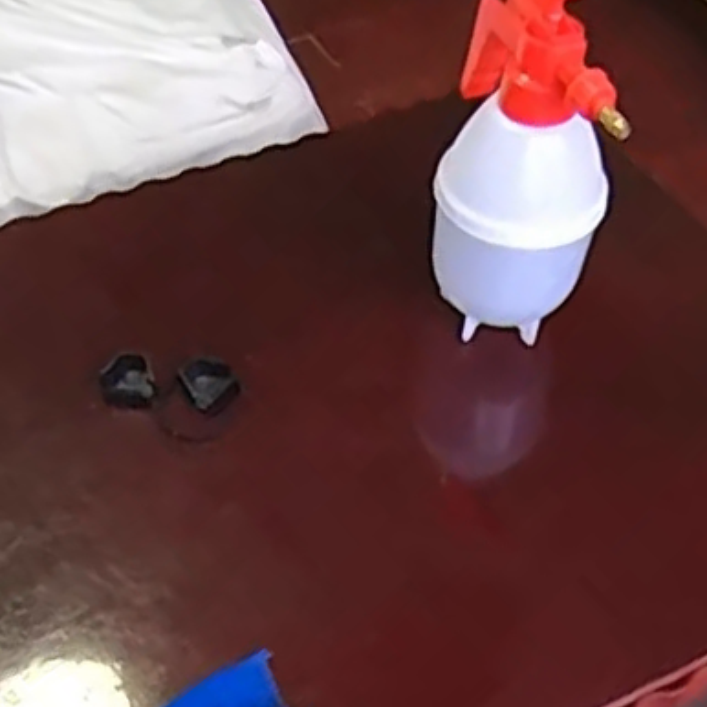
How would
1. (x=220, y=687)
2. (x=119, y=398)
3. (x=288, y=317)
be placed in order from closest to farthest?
1. (x=220, y=687)
2. (x=119, y=398)
3. (x=288, y=317)

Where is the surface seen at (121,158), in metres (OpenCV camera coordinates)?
(-0.298, -0.250, 1.327)

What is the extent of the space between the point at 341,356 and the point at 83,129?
63.8 centimetres

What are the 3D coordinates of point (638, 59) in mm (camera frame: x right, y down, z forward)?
(509, -526, 1911)

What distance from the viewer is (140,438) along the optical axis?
0.750m

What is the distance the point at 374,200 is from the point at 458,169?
0.577 feet

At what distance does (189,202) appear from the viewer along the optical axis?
926mm

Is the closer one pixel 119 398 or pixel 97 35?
pixel 119 398

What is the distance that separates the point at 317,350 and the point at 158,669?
1.018 ft

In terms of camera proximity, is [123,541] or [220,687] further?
[123,541]

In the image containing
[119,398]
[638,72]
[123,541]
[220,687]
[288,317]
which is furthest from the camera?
[638,72]

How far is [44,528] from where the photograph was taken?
69.6cm

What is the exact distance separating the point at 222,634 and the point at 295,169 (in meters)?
0.443

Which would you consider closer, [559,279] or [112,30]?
[559,279]

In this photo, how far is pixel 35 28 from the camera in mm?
1439

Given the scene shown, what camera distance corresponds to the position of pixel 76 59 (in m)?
1.376

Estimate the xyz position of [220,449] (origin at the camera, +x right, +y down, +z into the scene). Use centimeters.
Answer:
(-9.7, 7.0, 74.9)

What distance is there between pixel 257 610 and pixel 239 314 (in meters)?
0.286

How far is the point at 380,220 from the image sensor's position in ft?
2.902

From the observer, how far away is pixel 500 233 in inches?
28.18

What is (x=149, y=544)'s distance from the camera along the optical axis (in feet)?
2.264

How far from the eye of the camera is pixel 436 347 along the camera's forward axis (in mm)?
838

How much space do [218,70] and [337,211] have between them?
22.17 inches
